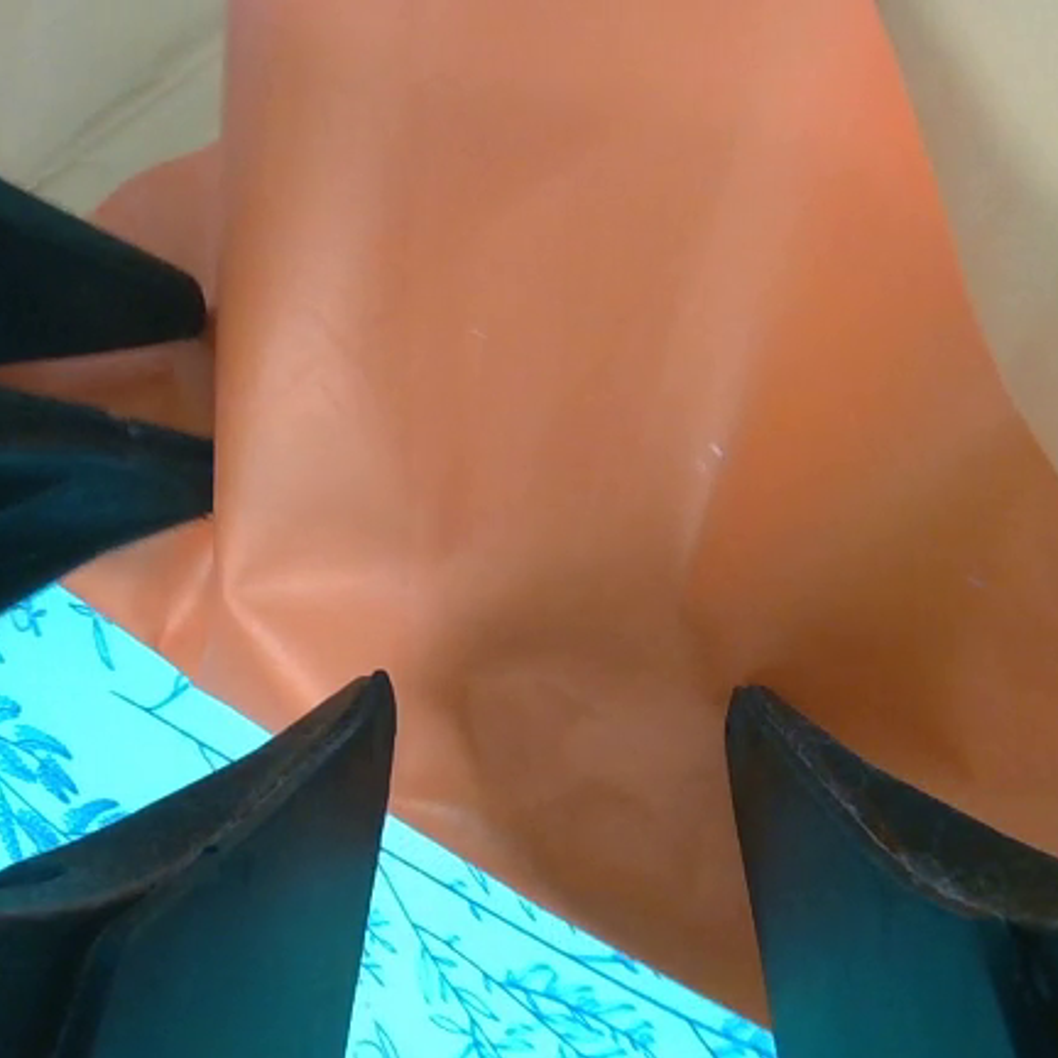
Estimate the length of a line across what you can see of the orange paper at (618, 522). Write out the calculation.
Real size ≈ 13.8 cm
Opposite edges: (258, 719), (976, 328)
Apparent size = sqrt((976 - 258)^2 + (719 - 328)^2) = 818 px
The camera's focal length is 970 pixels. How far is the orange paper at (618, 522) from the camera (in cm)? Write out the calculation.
Depth = focal length * real size / apparent size = 970 * 13.8 / 818 = 16.4 cm
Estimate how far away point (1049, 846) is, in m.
0.131
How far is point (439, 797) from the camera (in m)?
0.172
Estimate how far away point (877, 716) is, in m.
0.141
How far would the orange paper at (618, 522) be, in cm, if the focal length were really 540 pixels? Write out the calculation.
Depth = focal length * real size / apparent size = 540 * 13.8 / 818 = 9.1 cm
